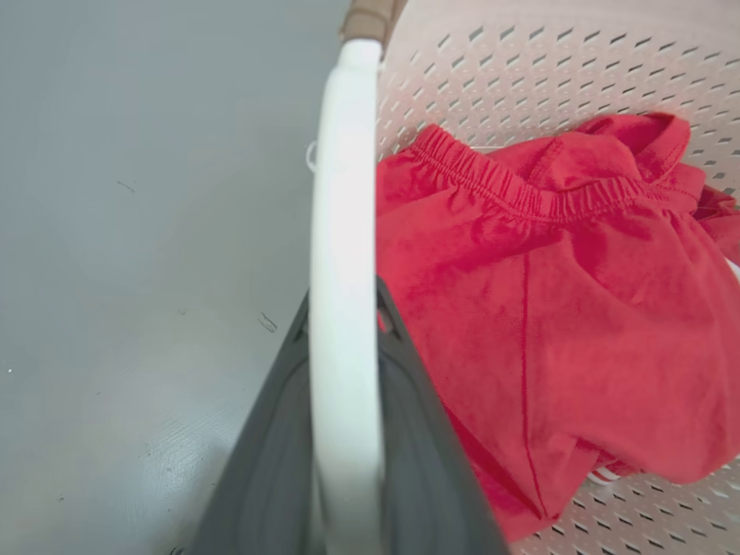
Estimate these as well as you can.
**I want to know how far the spot at (169, 398) is from the camera. Give it in centimeters. No need to be exact.**
Somewhere near 35cm.

**Note to self: check how much farther the spot at (72, 22) is from the camera than the spot at (581, 258). Give it in centimeters. No need to be exact.**
Looks like 17cm.

**camera to the spot at (13, 467) distance pls
Give it in centimeters. No need to be exact.**
Its depth is about 31cm.

**Give the depth of the spot at (692, 220) relative to the camera. Give it in centimeters. No need to be exact.**
I'd say 17cm.

**depth from camera for the spot at (113, 350)
Give it in centimeters. No need to be exact.**
It's about 33cm away.

**The spot at (581, 258) and the spot at (13, 467): distance (centimeters)? No need to be exact.**
About 48cm.

**Depth estimate for the spot at (168, 285), please. Give it in centimeters. No need to be exact.**
Looks like 35cm.

**In three-dimensional space, how far apart are the spot at (692, 220) and the spot at (72, 22) (centimeters)? No need to be exact.**
approx 52cm

